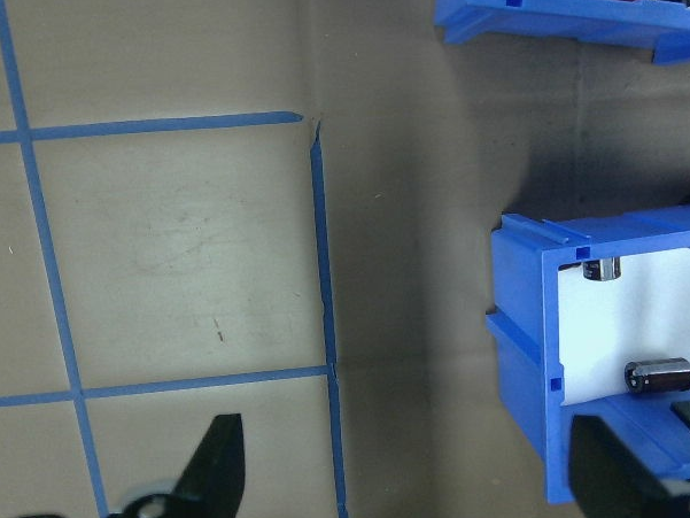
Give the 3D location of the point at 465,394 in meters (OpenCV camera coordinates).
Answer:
(0.120, 0.135, 0.530)

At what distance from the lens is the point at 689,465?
415 millimetres

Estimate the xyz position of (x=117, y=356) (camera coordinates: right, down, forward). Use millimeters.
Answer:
(-211, 91, 496)

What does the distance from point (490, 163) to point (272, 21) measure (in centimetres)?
22.3

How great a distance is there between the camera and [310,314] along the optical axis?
1.635 feet

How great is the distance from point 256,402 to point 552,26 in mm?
416

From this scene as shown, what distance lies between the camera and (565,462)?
400mm

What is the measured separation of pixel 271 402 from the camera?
518mm

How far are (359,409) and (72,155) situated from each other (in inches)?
13.68

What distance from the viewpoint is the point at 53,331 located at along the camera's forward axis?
1.594 feet

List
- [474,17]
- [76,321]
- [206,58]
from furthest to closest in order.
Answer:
[76,321] → [206,58] → [474,17]

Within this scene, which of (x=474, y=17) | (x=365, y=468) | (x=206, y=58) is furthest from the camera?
(x=365, y=468)

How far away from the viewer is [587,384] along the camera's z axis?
20.66 inches

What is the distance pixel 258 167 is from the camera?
46.2cm

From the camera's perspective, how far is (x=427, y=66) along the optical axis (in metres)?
0.450

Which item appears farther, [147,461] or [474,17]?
[147,461]

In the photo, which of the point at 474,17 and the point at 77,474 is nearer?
the point at 474,17

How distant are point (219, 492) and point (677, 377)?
0.519 meters

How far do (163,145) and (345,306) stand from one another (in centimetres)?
21.4

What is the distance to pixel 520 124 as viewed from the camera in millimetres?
468

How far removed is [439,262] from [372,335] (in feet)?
0.310

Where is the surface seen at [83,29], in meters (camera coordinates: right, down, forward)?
(-0.210, -0.184, 0.426)

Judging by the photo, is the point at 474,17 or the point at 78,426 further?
the point at 78,426
